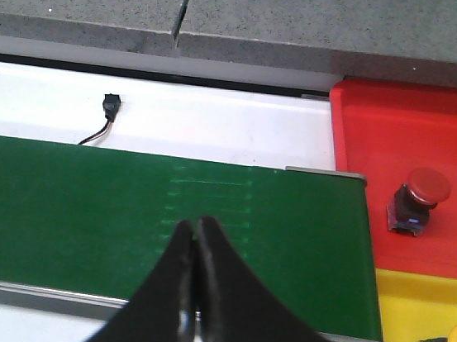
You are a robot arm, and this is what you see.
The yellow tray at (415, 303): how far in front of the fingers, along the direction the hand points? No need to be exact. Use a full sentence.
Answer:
The forward distance from the fingertips along the tool axis to the yellow tray at (415, 303) is 20 centimeters.
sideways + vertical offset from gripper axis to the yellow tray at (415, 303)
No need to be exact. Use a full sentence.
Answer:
Relative to where the gripper currently aims, the yellow tray at (415, 303) lies 20 centimeters right and 20 centimeters down.
